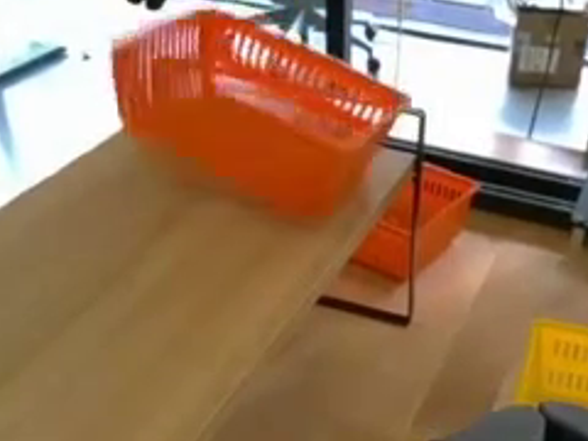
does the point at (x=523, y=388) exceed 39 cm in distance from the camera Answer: yep
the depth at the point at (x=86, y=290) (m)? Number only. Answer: 0.445
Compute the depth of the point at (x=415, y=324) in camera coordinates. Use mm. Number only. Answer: 641
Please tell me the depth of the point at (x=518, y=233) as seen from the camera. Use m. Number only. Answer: 0.765
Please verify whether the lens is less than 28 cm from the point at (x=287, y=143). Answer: nope
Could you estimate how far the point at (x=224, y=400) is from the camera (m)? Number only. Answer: 0.366
